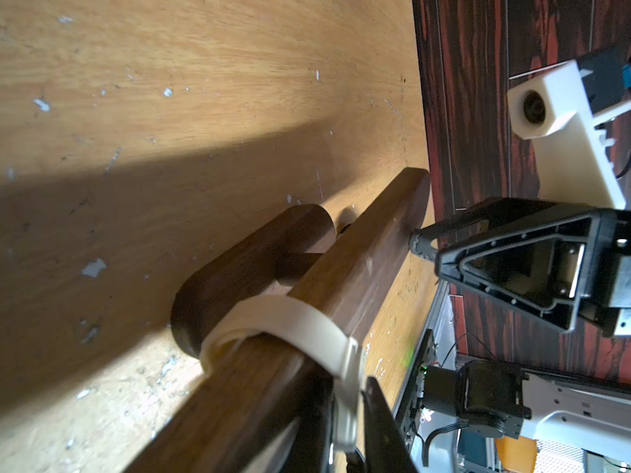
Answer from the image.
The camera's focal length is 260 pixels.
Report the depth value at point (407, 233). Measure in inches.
Depth: 6.7 in.
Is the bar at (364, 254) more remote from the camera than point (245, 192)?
No
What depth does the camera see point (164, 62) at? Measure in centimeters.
Around 13.7 cm.
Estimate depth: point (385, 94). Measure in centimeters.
That's 35.4 cm.
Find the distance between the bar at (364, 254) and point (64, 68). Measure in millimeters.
I'd say 133 mm.
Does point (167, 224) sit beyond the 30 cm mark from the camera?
No
